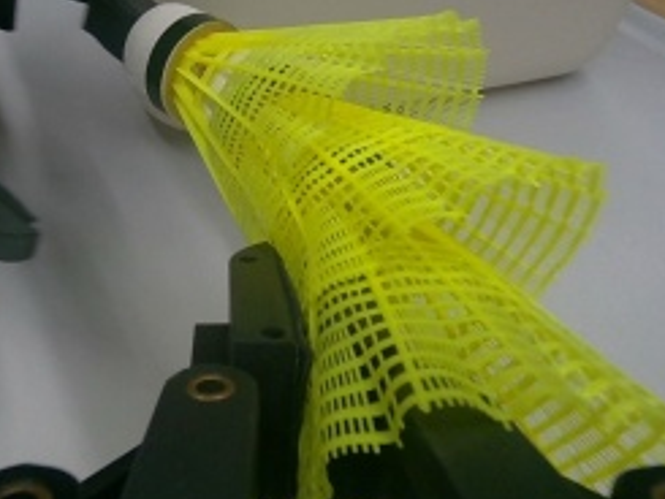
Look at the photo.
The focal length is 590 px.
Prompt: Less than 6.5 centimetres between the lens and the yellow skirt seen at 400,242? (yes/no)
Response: No

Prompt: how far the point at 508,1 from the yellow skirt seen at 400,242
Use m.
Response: I'd say 0.205 metres.

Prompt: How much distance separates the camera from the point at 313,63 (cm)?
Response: That's 12.4 centimetres.

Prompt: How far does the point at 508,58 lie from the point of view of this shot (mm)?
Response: Around 288 millimetres.

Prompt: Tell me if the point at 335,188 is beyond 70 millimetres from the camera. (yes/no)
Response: Yes

